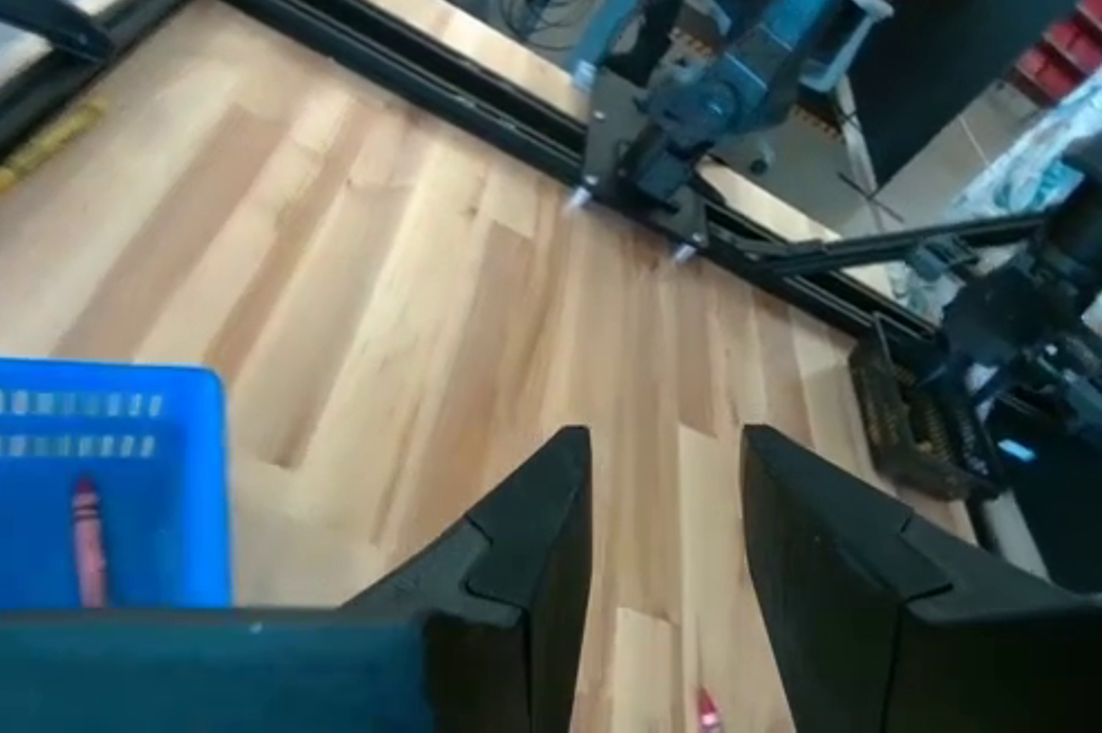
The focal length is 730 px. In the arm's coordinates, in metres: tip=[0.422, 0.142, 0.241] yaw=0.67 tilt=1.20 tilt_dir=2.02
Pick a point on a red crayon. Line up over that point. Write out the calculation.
Red crayon: pixel (88, 544)
Spot straight below the gripper: below the image
Error right in the image ≈ -0.105 m
Error up in the image ≈ 0.074 m
Image right, in the arm's axes = (cos(yaw), sin(yaw)) = (cos(0.67), sin(0.67)) = (0.784, 0.621)
Image up, in the arm's axes = (-sin(yaw), cos(yaw)) = (-0.621, 0.784)
Move = error right × image right + error up × image up = -0.105 × (0.784, 0.621) + 0.074 × (-0.621, 0.784) = (-0.128, -0.007) m
Target = tip + move = (0.422, 0.142) + (-0.128, -0.007) = (0.294, 0.135) m
Distance to move = √((-0.128)² + (-0.007)²) = 0.128 m
Lined up already (within 0.02 m)? 0.128 ≥ 0.02, so no
